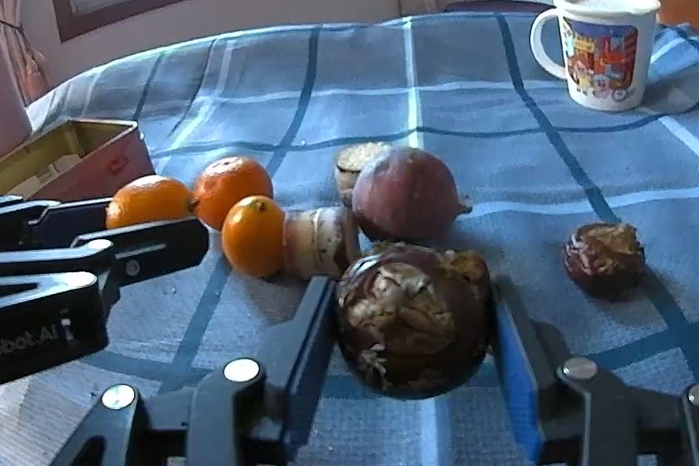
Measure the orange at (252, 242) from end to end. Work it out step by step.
Real span ≈ 3.6 cm
Opposite edges: (251, 274), (254, 195)
Apparent span = sqrt((254 - 251)^2 + (274 - 195)^2) = 79 px
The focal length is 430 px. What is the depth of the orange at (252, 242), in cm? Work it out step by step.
Depth = focal length * real span / apparent span = 430 * 3.6 / 79 = 19.6 cm
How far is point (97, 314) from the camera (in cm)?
7.7
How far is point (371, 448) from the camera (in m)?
0.12
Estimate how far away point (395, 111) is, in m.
0.37
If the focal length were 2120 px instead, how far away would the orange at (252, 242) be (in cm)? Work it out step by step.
Depth = focal length * real span / apparent span = 2120 * 3.6 / 79 = 96.6 cm
